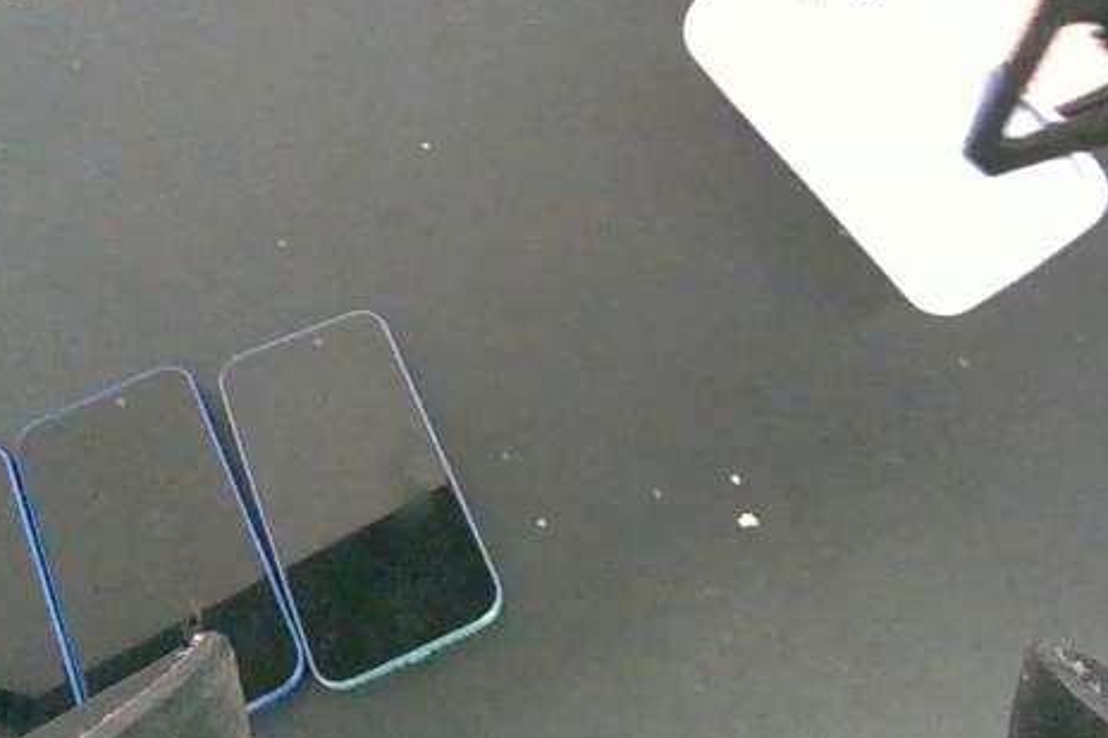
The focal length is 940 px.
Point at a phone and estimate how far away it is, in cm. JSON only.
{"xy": [376, 548], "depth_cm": 35.2}
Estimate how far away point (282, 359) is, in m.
0.395
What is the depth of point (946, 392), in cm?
39.6
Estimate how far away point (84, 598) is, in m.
0.336
